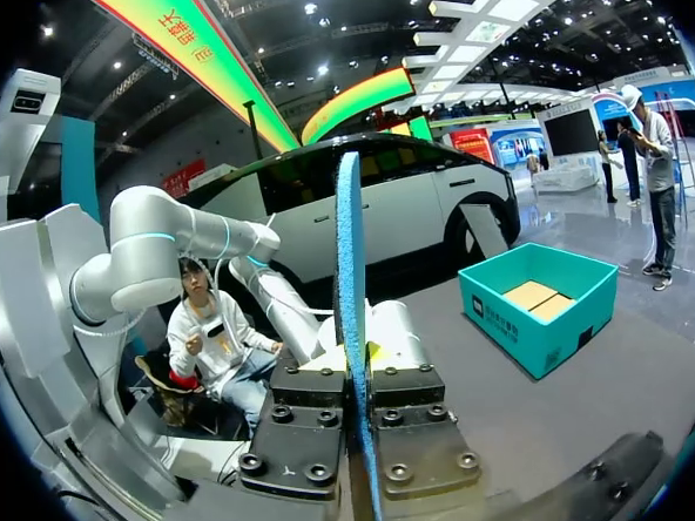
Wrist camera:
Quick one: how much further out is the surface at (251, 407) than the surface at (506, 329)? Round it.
0.6 m
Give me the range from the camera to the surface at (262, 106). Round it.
5.0 m
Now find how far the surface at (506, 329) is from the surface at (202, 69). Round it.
6.0 m
